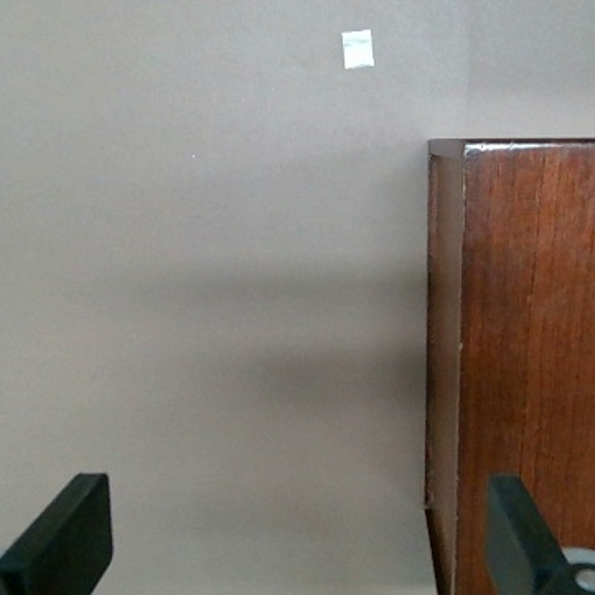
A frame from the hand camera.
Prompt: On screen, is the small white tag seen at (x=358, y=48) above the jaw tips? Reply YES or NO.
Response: YES.

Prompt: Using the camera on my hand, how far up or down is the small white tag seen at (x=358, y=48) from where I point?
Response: 0.196 m up.

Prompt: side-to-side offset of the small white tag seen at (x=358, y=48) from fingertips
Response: 0.025 m to the right.

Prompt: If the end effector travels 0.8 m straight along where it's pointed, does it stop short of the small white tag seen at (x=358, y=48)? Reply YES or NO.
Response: NO.

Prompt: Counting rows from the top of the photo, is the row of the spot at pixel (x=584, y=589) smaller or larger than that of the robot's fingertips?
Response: Larger.

